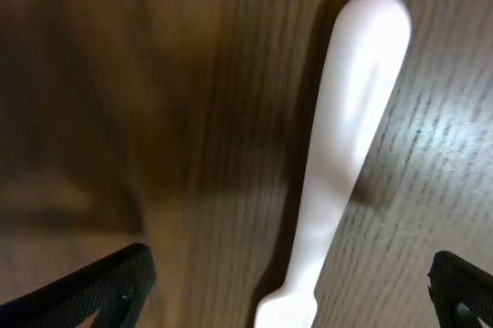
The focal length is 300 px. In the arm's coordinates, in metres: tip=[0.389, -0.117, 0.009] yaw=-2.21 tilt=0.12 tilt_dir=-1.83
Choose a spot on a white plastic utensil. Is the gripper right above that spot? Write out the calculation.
White plastic utensil: pixel (370, 37)
Spot straight below the gripper: (283, 233)
Error right in the image ~ 0.023 m
Error up in the image ~ 0.070 m
Image right, in the arm's axes = (cos(yaw), sin(yaw)) = (cos(-2.21), sin(-2.21)) = (-0.597, -0.803)
Image up, in the arm's axes = (-sin(yaw), cos(yaw)) = (0.803, -0.597)
Move = error right * image right + error up * image up = 0.023 * (-0.597, -0.803) + 0.070 * (0.803, -0.597) = (0.042, -0.060) m
Goal = tip + move = (0.389, -0.117) + (0.042, -0.060) = (0.431, -0.177) m
Length of the move = sqrt(0.042**2 + (-0.060)**2) = 0.073 m
Lined up (within 0.02 m)? 0.073 >= 0.02, so no
